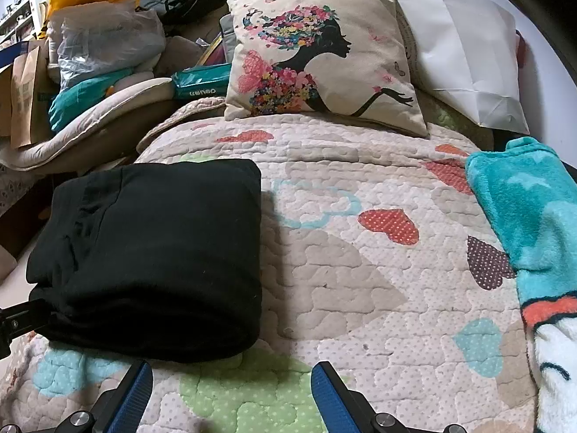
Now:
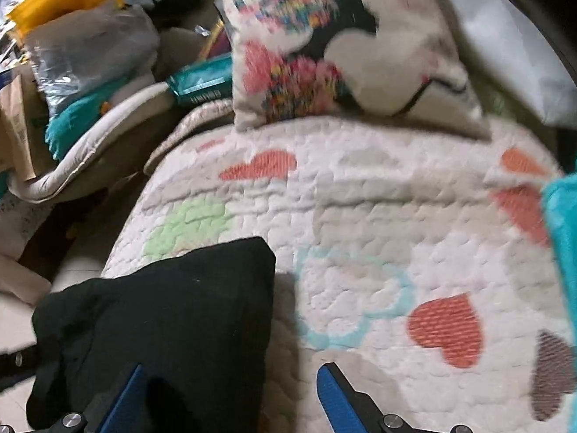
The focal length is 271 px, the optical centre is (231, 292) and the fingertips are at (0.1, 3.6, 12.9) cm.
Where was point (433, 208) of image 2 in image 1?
[375, 166]
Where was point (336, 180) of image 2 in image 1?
[303, 145]
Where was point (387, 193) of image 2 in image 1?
[340, 154]
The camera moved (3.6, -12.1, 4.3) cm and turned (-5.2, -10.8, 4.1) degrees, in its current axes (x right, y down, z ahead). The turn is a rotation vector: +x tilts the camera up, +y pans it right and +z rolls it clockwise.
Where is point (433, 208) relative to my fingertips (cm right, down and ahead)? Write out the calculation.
Match in image 1: (375, 166)
Lens distortion: too large to triangulate
Estimated depth ≈ 18.4 cm
Right of the camera ≈ 18.1 cm
Down from the camera ≈ -7.5 cm
From the fingertips = (right, down, depth) - fingertips = (18.1, -7.5, 18.4) - (0.1, 3.6, 12.9) = (18.0, -11.1, 5.5) cm
Between the fingers? no
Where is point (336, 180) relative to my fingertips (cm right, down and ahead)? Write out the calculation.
Match in image 1: (303, 145)
Lens distortion: too large to triangulate
Estimated depth ≈ 22.7 cm
Right of the camera ≈ 9.9 cm
Down from the camera ≈ -10.6 cm
From the fingertips = (right, down, depth) - fingertips = (9.9, -10.6, 22.7) - (0.1, 3.6, 12.9) = (9.8, -14.2, 9.8) cm
Between the fingers? no
